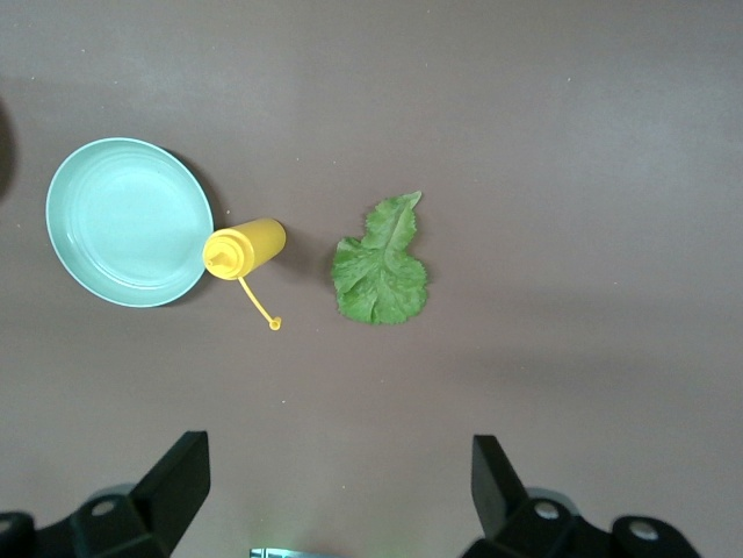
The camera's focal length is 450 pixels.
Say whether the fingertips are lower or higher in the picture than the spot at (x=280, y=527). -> Higher
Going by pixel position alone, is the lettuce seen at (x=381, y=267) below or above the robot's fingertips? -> Above
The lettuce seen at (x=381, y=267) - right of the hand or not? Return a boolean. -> True
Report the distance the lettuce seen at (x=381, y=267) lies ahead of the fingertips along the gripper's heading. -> 15.1 inches
